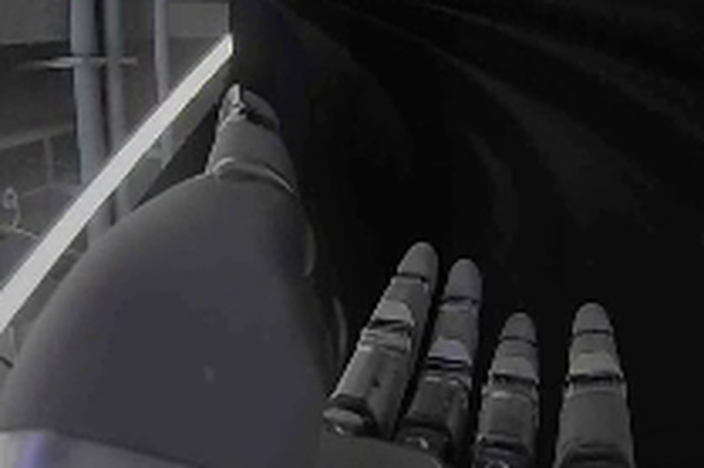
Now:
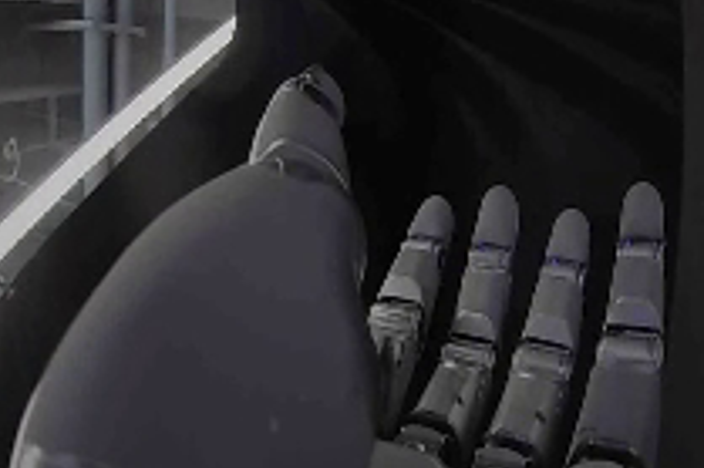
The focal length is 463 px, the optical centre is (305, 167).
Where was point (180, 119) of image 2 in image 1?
[181, 161]
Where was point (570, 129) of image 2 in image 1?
[590, 157]
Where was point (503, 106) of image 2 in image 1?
[519, 136]
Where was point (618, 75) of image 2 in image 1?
[635, 93]
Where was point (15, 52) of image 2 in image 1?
[6, 97]
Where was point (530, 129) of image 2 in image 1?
[549, 160]
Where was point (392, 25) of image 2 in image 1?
[396, 52]
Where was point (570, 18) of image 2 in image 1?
[583, 33]
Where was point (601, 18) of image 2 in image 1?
[614, 30]
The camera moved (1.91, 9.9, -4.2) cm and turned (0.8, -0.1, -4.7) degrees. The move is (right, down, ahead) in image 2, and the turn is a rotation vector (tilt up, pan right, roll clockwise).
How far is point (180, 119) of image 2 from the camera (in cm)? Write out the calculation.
In image 1: (181, 161)
Lens distortion: too large to triangulate
Depth ≈ 116.5 cm
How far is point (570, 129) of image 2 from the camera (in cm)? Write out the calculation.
In image 1: (590, 157)
Lens distortion: too large to triangulate
Depth ≈ 82.5 cm
